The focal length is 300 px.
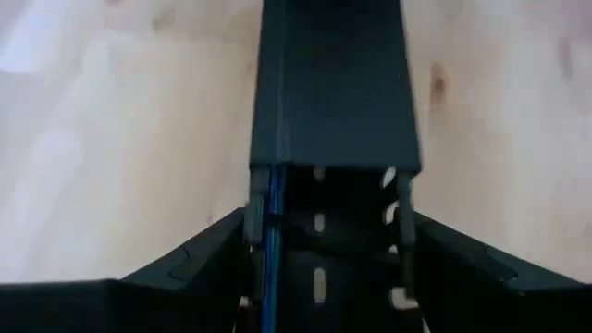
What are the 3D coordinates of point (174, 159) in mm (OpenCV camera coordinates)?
(-57, -4, 137)

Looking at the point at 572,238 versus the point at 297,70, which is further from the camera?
the point at 572,238

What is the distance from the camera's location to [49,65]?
152mm

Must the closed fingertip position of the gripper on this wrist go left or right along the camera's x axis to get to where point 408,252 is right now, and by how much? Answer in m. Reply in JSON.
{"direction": "right", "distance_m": 0.022}

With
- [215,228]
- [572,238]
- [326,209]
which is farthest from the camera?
[572,238]

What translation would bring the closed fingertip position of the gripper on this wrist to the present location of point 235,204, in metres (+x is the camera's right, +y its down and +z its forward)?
(-0.037, -0.004, 0.020)

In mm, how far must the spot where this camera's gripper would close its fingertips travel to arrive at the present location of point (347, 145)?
32

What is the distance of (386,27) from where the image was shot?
10.9cm

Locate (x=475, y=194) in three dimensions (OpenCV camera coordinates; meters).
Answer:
(0.081, 0.012, 0.135)

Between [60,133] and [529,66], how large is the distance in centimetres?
24.2

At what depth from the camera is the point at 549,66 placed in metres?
0.161

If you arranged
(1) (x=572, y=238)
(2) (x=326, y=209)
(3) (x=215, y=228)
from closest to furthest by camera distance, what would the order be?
1. (3) (x=215, y=228)
2. (2) (x=326, y=209)
3. (1) (x=572, y=238)

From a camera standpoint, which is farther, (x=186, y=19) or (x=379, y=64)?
(x=186, y=19)

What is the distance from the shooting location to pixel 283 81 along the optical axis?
98 mm

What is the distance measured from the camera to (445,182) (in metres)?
0.137

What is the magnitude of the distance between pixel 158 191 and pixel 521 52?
0.201 meters

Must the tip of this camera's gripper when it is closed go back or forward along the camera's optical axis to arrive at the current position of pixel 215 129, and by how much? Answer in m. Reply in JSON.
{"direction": "forward", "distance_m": 0.033}

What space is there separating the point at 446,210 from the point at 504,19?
123mm

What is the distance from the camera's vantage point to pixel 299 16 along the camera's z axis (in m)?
0.109

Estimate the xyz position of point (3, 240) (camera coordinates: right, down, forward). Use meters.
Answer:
(-0.122, 0.029, 0.122)

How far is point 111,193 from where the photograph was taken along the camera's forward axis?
130 mm

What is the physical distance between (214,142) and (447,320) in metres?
0.113

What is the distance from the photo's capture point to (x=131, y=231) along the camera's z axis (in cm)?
12.3

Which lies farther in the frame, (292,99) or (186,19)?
(186,19)

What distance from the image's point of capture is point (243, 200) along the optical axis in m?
0.131

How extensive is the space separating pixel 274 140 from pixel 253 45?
9.2 cm
